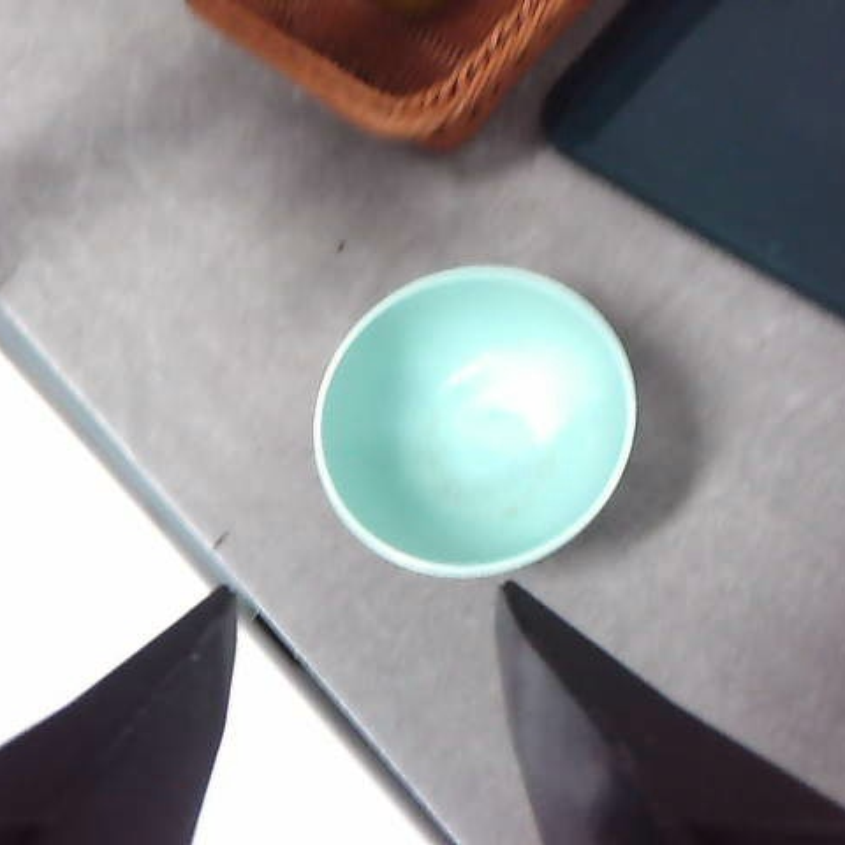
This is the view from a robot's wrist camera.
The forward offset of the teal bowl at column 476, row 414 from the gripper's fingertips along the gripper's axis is 9 in.
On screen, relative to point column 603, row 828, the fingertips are higher.
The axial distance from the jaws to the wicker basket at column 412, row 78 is 14 in.
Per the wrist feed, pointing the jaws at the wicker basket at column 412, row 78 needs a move up.
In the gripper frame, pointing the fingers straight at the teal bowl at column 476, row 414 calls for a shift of 2 in to the right and 2 in down.
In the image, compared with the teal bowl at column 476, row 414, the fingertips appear lower.
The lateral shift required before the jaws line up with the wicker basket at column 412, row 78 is 1 in to the right.
